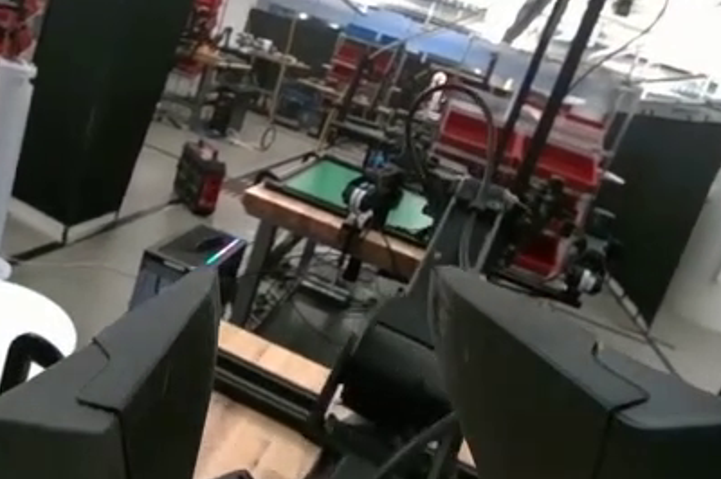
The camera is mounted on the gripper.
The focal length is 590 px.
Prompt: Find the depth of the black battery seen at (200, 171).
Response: Around 414.6cm

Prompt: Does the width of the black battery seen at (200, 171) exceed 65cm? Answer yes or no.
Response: No

